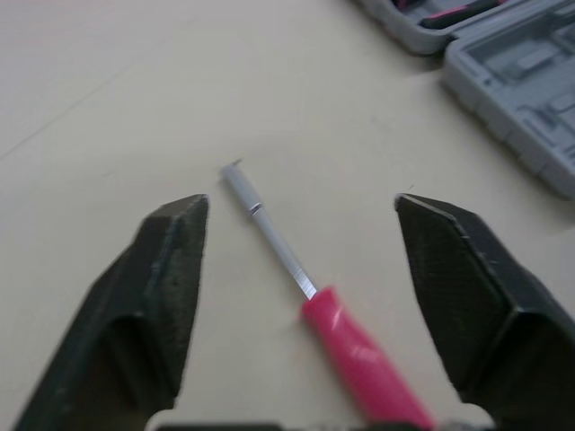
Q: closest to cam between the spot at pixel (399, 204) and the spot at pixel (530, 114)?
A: The spot at pixel (399, 204)
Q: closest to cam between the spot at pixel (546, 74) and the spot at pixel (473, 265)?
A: The spot at pixel (473, 265)
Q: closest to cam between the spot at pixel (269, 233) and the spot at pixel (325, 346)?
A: The spot at pixel (325, 346)
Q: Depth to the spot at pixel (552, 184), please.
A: 18.7 cm
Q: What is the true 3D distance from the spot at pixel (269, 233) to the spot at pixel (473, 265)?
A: 13.7 cm
